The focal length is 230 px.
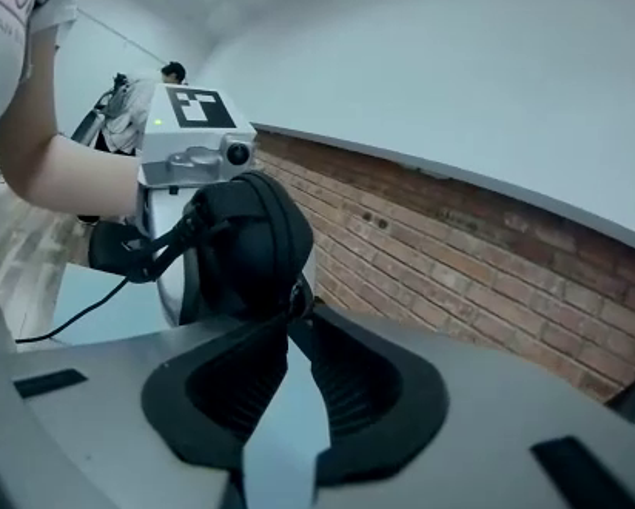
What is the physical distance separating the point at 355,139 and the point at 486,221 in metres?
0.538

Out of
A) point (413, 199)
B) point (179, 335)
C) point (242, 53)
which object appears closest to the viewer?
point (179, 335)

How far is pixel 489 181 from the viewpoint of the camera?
0.545m

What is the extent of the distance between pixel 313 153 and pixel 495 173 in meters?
0.842

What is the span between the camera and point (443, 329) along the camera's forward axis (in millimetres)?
665

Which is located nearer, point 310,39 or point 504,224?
point 504,224

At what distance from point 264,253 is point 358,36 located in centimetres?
139.2

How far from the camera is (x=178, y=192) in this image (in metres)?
0.143

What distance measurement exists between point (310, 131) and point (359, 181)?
1.123 ft

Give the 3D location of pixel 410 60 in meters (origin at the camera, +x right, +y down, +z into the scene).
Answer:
(0.393, -0.738, 0.689)

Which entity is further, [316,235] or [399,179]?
[316,235]

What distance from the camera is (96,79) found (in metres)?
2.066

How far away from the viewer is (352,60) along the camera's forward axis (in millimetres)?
879

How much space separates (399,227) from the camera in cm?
79.6

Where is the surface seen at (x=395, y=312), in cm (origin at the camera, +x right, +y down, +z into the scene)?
(25.1, 19.3, 76.2)

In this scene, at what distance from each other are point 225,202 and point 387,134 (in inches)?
31.76

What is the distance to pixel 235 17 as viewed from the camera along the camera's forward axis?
2.065 m

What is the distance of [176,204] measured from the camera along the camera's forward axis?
0.454 ft

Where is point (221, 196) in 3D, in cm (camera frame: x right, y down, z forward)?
(-3.8, -2.2, 8.5)

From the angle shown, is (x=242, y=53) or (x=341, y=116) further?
(x=242, y=53)

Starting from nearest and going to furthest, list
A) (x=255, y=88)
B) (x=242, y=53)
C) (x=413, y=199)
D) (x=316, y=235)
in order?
1. (x=413, y=199)
2. (x=316, y=235)
3. (x=255, y=88)
4. (x=242, y=53)

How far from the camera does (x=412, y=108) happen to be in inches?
26.72

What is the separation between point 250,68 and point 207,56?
7.876ft
